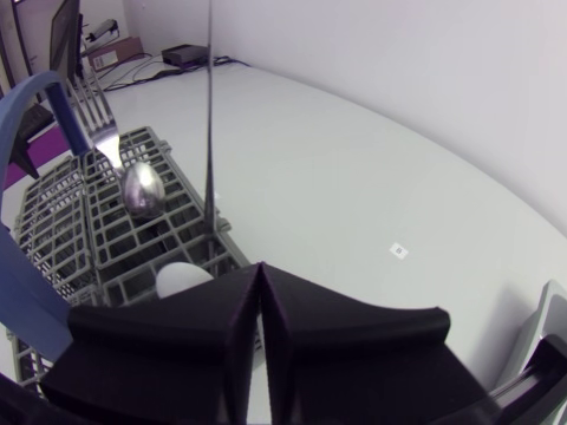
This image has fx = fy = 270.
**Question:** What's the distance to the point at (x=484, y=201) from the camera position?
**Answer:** 32.0 cm

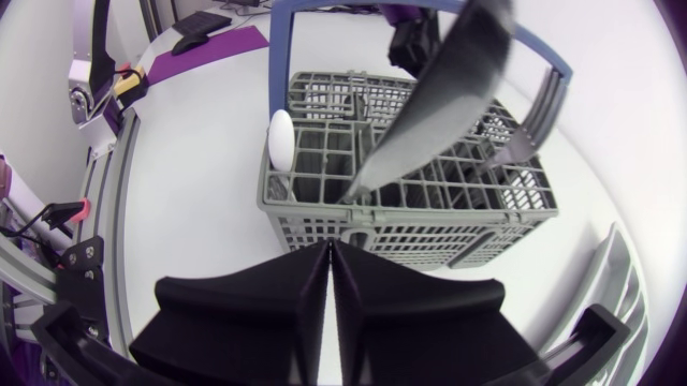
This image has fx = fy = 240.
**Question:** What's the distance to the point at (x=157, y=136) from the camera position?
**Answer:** 33.3 cm

